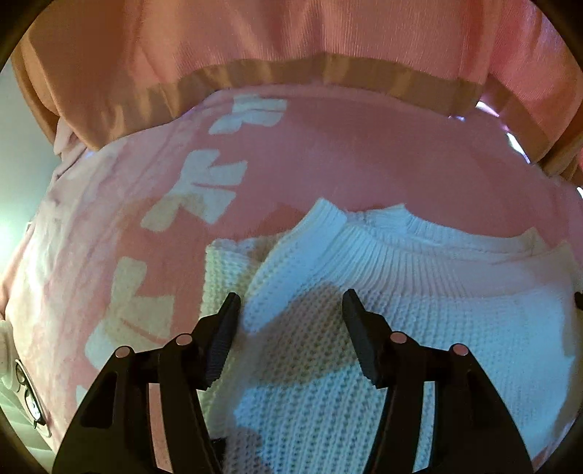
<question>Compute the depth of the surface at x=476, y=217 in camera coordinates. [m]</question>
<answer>roughly 0.175 m</answer>
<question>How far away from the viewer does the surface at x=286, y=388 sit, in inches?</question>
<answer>roughly 3.7 in</answer>
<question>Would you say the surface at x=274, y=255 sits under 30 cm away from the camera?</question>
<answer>yes</answer>
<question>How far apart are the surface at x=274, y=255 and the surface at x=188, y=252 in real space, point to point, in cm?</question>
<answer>roughly 8.9 cm</answer>
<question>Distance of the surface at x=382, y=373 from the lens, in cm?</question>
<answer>roughly 6.2 cm</answer>
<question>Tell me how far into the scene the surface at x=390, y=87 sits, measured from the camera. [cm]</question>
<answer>roughly 25.2 cm</answer>
